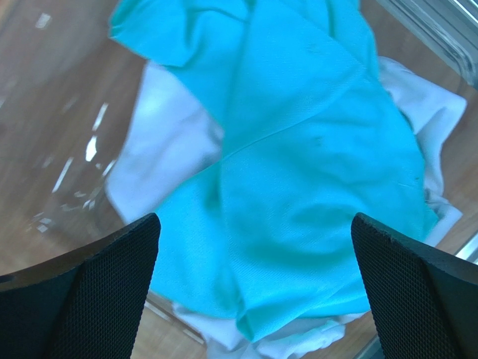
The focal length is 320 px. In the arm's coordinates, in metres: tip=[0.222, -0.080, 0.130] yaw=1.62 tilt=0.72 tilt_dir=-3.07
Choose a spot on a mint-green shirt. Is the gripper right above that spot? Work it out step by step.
Mint-green shirt: at (295, 164)
Where the gripper would land: (259, 194)
Error right in the picture ≈ 0.022 m
Error up in the picture ≈ 0.017 m
Picture right, in the arm's axes = (cos(yaw), sin(yaw)) = (cos(1.62), sin(1.62)) = (-0.049, 0.999)
Picture up, in the arm's axes = (-sin(yaw), cos(yaw)) = (-0.999, -0.049)
Move = error right × picture right + error up × picture up = 0.022 × (-0.049, 0.999) + 0.017 × (-0.999, -0.049) = (-0.018, 0.021) m
Goal = tip + move = (0.222, -0.080) + (-0.018, 0.021) = (0.204, -0.059) m
Length of the move = √((-0.018)² + 0.021²) = 0.028 m
Lined up (within 0.02 m)? 0.028 ≥ 0.02, so no
